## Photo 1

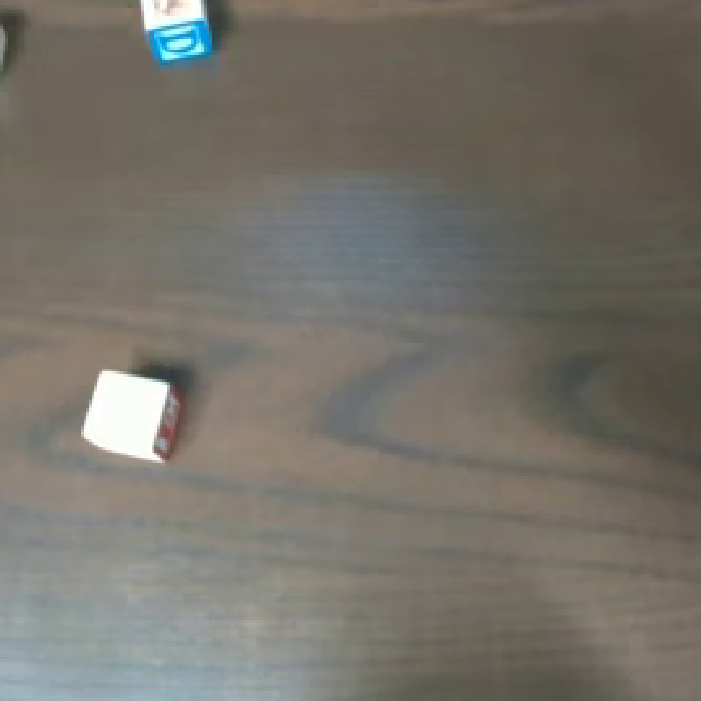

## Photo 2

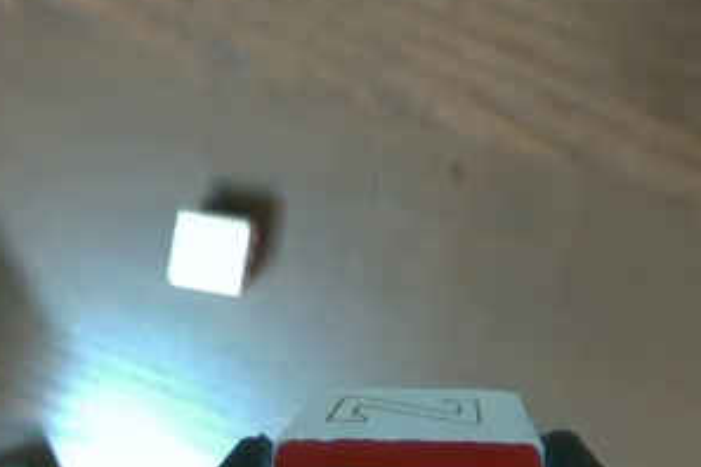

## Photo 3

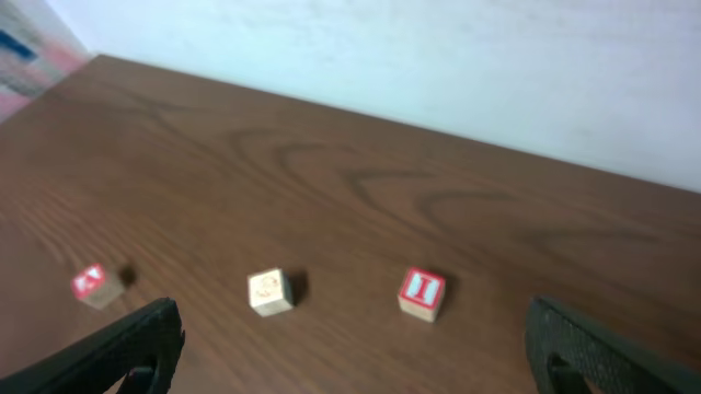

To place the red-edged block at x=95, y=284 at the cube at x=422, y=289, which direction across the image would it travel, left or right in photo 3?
right
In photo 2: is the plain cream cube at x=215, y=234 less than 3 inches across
Yes
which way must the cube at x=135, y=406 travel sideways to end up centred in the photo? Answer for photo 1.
right
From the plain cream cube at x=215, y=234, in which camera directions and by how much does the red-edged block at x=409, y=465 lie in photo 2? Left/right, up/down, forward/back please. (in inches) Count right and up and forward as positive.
(3.0, -0.7, -9.6)
